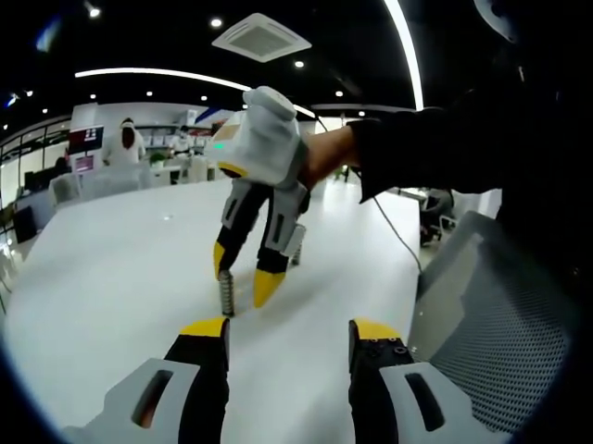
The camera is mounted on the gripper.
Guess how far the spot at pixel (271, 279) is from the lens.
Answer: Somewhere near 18.6 cm.
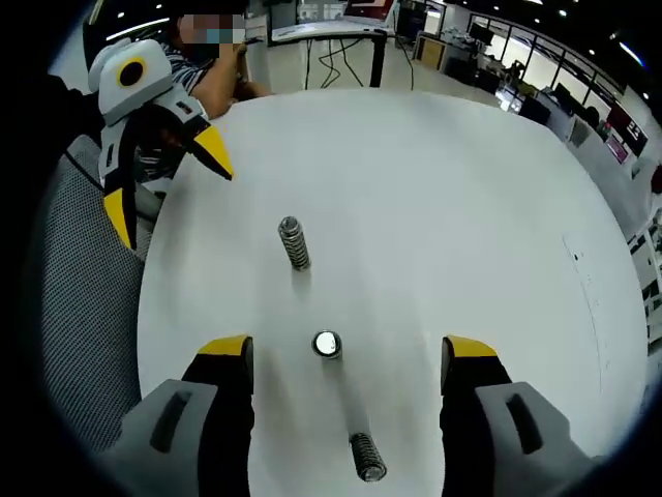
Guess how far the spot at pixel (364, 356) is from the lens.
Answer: Somewhere near 14.8 cm.
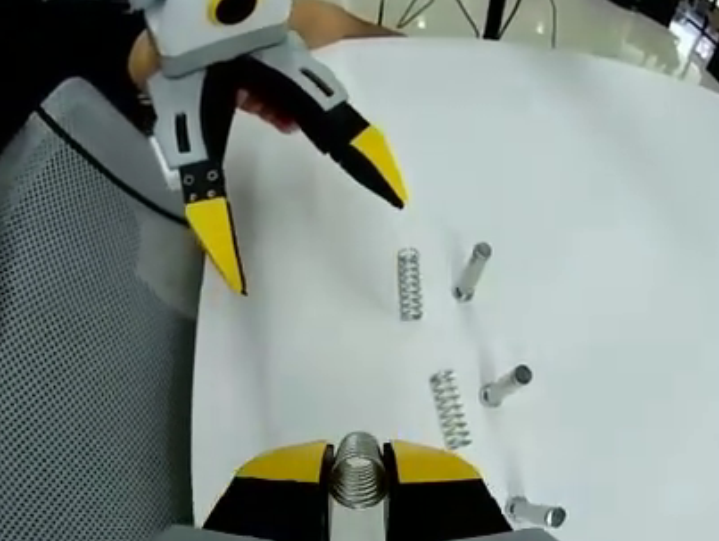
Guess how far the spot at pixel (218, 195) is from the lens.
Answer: Somewhere near 17.2 cm.
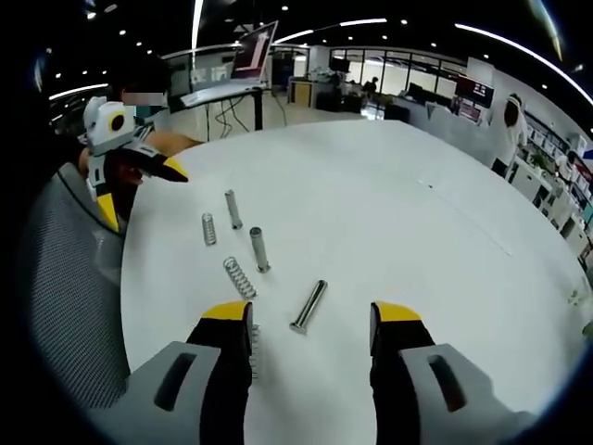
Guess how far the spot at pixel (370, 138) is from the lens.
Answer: Somewhere near 60.3 cm.
